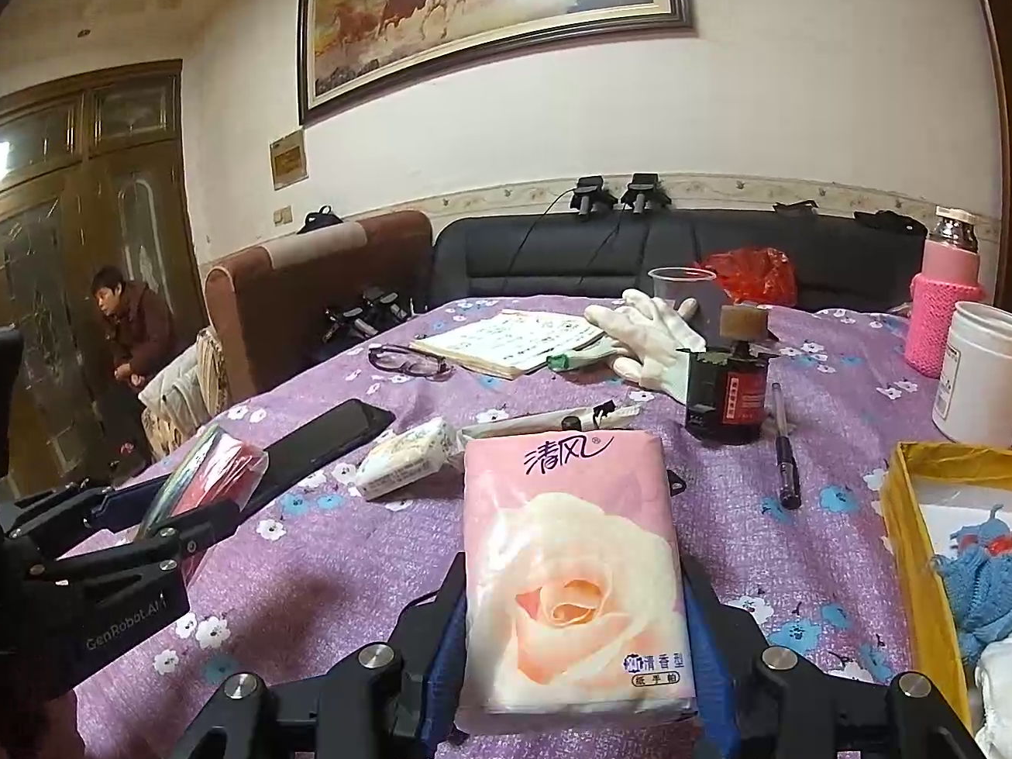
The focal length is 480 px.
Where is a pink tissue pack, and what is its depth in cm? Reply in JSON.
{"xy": [577, 623], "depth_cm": 9.6}
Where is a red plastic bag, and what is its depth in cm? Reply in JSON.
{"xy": [749, 274], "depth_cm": 116.7}
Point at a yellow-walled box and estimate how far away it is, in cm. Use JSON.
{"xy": [948, 466], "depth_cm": 23.1}
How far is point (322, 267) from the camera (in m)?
1.36
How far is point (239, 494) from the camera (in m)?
0.18
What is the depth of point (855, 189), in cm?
129.5
